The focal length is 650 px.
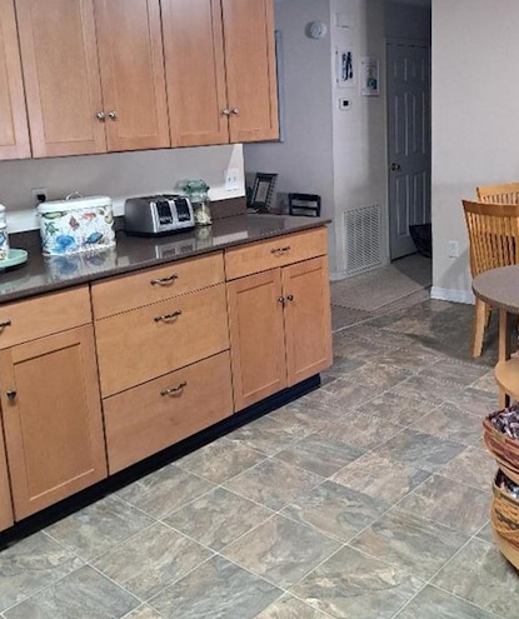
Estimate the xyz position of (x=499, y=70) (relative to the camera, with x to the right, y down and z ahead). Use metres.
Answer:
(1.60, -1.59, 4.14)

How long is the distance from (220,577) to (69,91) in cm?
182

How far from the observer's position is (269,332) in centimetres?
308

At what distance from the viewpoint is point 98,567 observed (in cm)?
217

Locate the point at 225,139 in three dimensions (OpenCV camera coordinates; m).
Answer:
(-0.16, -0.83, 3.12)

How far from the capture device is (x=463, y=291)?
4720 mm

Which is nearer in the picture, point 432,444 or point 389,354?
point 432,444

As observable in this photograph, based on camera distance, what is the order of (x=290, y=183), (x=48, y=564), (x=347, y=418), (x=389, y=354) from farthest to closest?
1. (x=290, y=183)
2. (x=389, y=354)
3. (x=347, y=418)
4. (x=48, y=564)

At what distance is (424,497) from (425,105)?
15.8ft

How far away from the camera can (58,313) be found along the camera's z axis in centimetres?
227

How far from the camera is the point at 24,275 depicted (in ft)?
7.69

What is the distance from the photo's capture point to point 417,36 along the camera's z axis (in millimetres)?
5915

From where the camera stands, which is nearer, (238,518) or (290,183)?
(238,518)

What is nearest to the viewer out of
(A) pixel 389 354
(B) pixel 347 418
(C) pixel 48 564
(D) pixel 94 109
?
(C) pixel 48 564

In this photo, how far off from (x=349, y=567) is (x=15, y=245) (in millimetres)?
1810

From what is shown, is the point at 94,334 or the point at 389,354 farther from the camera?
the point at 389,354

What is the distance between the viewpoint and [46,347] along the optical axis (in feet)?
7.41

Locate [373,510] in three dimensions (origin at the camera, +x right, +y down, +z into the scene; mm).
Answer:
(403, 701, 2354)

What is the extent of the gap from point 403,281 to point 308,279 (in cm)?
236

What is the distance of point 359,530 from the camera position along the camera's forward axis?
88.7 inches

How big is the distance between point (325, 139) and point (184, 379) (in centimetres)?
312

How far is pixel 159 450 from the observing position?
2713 mm

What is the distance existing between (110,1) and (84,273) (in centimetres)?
114
